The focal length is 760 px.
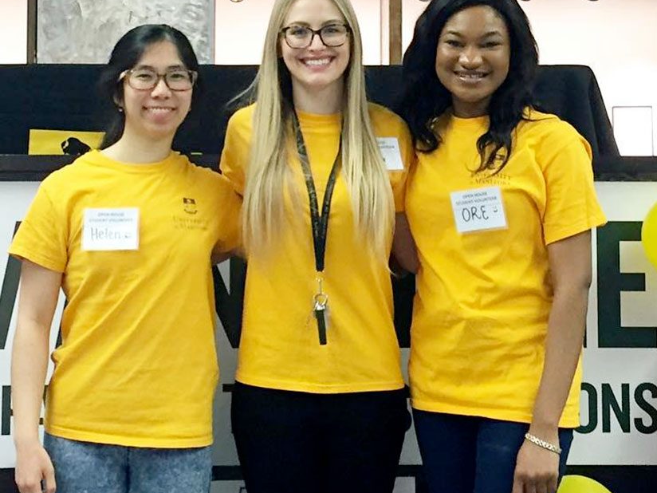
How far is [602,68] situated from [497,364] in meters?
5.71

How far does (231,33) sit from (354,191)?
4632 mm

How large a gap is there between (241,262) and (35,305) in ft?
2.40

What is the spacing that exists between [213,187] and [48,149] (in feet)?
3.22

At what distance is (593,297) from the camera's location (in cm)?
207

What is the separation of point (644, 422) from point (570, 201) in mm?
949

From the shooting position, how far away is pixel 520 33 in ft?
4.95

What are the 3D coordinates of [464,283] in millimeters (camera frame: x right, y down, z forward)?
(256, 70, 1449)

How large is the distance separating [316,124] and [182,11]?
121 cm

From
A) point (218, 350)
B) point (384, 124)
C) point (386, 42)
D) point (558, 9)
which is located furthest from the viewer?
point (558, 9)

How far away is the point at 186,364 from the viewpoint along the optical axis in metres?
1.40

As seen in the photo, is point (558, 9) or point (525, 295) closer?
point (525, 295)

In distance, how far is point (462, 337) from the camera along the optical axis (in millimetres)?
1432

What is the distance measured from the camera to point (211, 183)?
1.54 metres

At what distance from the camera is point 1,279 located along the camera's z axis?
1969 mm

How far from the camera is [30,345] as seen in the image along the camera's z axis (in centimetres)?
138

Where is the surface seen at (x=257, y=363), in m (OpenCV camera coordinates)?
(-0.13, 0.22, 1.43)

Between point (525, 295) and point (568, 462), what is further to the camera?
point (568, 462)

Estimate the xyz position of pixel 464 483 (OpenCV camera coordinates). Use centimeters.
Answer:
(26, 45, 147)

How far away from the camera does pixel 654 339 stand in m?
2.07

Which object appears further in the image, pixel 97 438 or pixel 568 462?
pixel 568 462

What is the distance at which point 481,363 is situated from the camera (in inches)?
56.2

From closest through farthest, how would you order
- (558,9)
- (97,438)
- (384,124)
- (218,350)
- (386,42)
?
(97,438), (384,124), (218,350), (386,42), (558,9)
